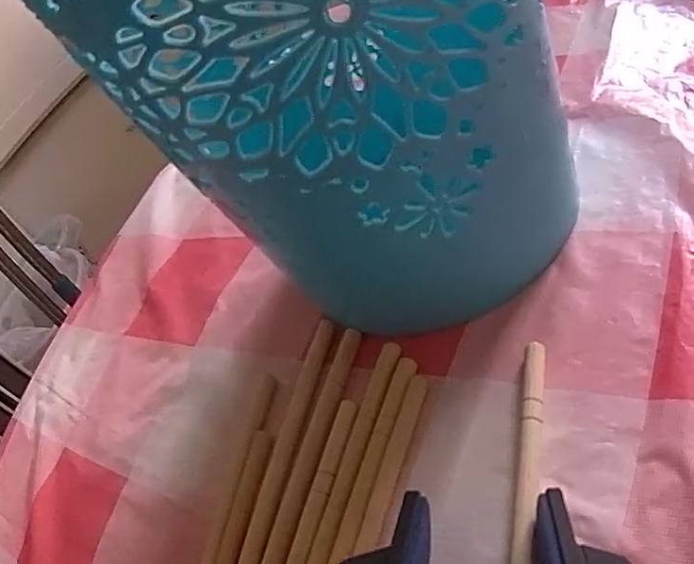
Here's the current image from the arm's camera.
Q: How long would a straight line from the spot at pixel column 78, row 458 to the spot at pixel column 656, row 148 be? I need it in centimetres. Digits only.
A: 25.1
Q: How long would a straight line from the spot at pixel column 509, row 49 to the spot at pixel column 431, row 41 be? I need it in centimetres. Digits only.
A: 2.2
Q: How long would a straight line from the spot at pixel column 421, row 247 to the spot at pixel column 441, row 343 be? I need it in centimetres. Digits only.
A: 3.5
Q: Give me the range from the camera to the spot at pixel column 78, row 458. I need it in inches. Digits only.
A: 8.6
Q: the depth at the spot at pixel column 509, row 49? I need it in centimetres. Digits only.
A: 11.8
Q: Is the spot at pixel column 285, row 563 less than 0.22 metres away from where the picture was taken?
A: Yep.
